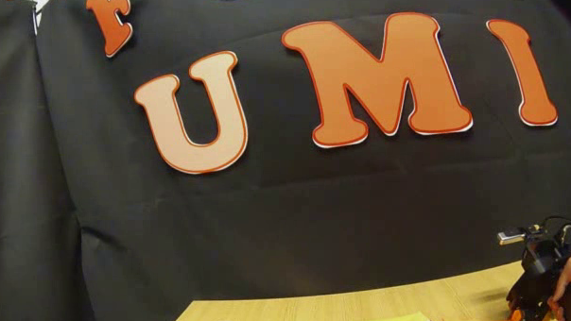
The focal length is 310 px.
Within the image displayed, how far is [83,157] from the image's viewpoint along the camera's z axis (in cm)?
73.7

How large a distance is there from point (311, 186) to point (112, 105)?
0.604 m

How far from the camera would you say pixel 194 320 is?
0.633 metres

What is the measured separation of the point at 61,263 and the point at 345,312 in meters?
0.747

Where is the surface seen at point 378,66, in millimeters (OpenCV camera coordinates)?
(224, -244, 641)

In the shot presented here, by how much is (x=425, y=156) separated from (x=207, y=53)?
1.936ft

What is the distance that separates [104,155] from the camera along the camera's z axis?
74.8cm

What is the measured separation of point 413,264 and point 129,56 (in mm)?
1011

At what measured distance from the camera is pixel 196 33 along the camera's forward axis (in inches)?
28.77

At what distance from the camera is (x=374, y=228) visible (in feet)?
2.310

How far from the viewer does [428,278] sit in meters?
0.693

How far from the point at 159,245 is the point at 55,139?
497mm

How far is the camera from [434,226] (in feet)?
2.216

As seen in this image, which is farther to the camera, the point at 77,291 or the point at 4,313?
the point at 77,291

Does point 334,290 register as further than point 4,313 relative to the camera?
Yes

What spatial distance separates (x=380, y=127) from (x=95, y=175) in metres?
0.765

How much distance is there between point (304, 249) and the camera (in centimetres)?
73.6

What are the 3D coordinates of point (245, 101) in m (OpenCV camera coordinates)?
(-0.089, -0.163, 0.719)

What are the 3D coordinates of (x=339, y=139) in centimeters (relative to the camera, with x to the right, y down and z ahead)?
(12.5, -5.7, 68.1)

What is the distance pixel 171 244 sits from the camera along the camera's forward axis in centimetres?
76.3

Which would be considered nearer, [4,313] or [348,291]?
[4,313]
